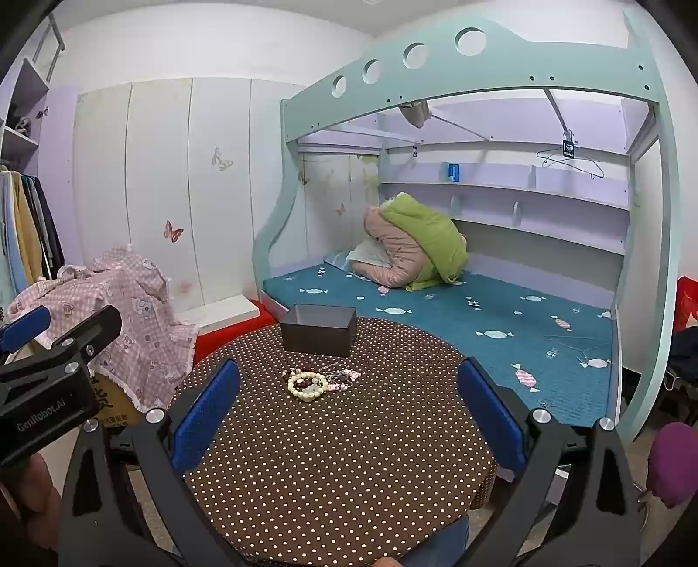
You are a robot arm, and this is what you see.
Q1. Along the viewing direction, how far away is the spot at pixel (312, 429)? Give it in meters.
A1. About 0.35m

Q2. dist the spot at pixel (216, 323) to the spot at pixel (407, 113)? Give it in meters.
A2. About 1.38m

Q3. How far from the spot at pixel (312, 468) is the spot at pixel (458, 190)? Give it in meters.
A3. About 1.82m

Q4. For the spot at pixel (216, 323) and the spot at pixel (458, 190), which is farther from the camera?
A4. The spot at pixel (458, 190)

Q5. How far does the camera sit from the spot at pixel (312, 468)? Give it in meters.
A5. About 0.29m

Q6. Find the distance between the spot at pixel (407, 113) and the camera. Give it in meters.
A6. About 0.92m

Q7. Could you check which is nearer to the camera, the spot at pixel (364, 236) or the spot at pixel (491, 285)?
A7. The spot at pixel (491, 285)

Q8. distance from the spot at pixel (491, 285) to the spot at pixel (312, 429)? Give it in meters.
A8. About 1.56m

